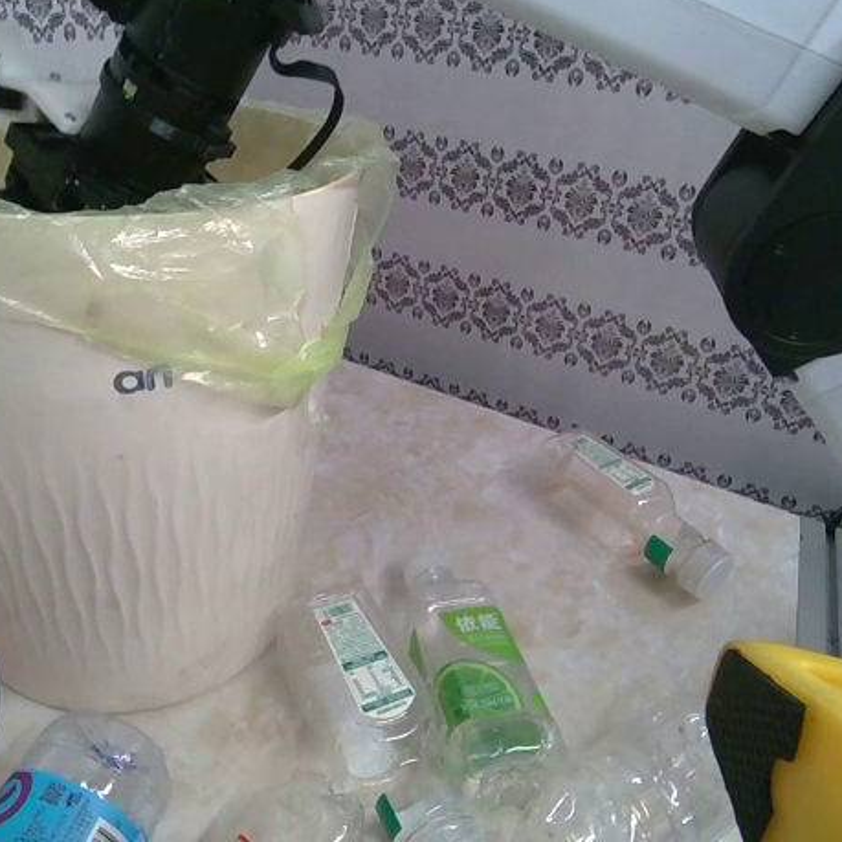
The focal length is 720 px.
Input: What's the spacing between the jaw tips and the bottle at (90, 782)?
1. 27.8cm
2. 50.3cm
3. 15.3cm
4. 91.3cm
Output: 1
Input: What's the offset between my fingertips and the green-and-white label at (384, 696), per axis of my own frame?
1. right: 1.8cm; up: 22.5cm; forward: 20.0cm
2. right: 1.8cm; down: 22.5cm; forward: 20.0cm
Output: 2
